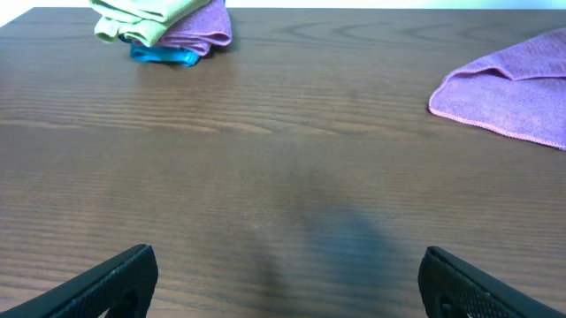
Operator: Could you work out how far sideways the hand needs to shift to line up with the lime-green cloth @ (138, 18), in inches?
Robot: left 6.9
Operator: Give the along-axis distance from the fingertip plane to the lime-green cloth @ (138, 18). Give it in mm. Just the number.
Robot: 304
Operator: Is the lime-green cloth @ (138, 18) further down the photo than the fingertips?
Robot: no
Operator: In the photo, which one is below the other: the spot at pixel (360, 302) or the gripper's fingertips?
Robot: the spot at pixel (360, 302)
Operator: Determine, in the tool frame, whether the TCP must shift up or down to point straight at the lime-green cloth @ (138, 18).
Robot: up
